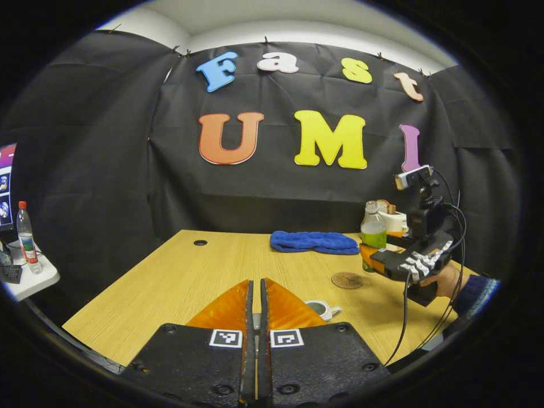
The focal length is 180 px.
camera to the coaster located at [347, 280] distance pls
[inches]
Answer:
Approximately 16 inches.
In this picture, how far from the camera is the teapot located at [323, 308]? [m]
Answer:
Estimated at 0.25 metres.
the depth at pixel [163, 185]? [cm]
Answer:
Roughly 74 centimetres from the viewpoint.
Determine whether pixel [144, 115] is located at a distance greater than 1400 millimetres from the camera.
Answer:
No
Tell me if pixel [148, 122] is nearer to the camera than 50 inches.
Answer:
Yes
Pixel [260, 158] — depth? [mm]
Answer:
I'd estimate 757 millimetres.
